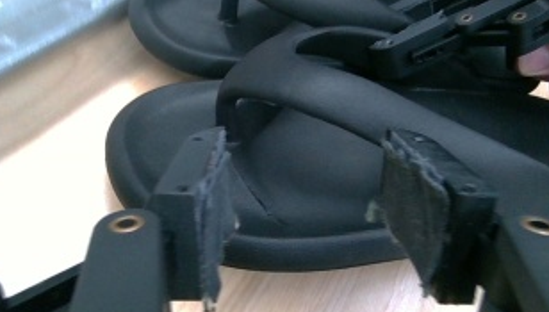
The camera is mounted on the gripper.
Which sits closer to the camera, the surface at 236,0 or the surface at 234,286, in this frame? Answer in a sentence. The surface at 234,286 is closest.
Looking at this photo, is the surface at 86,106 farther from the camera than the surface at 421,252? yes
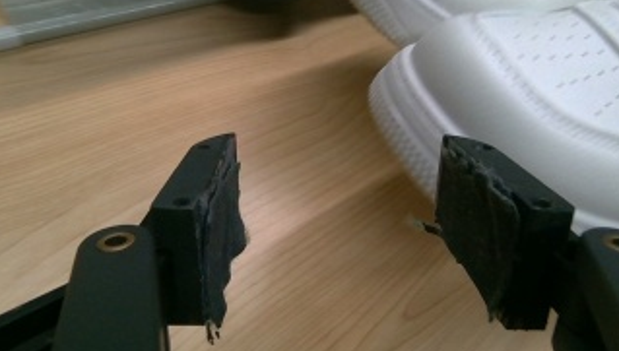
Which sits closer to the camera, the surface at 49,90 or the surface at 513,200, in this frame? Answer in a sentence. The surface at 513,200 is closest.
Looking at this photo, is the surface at 387,210 farther from the camera than the surface at 311,64? no
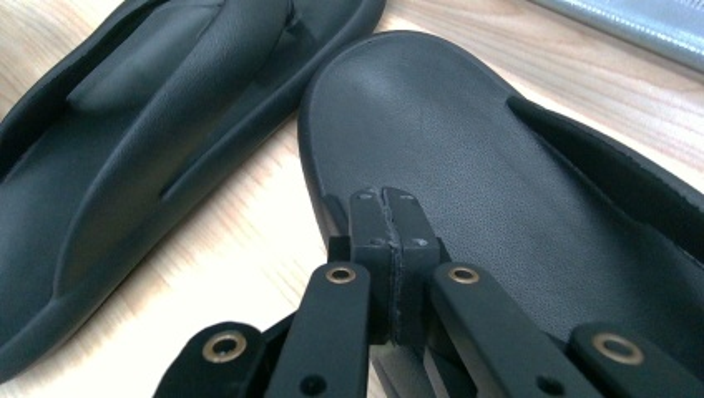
Which sits closer to the camera, the surface at 39,126 or the surface at 613,115, in this frame? Answer in a sentence. The surface at 613,115 is closest.
Looking at this photo, is the surface at 409,174 farther from the camera than the surface at 684,347? yes
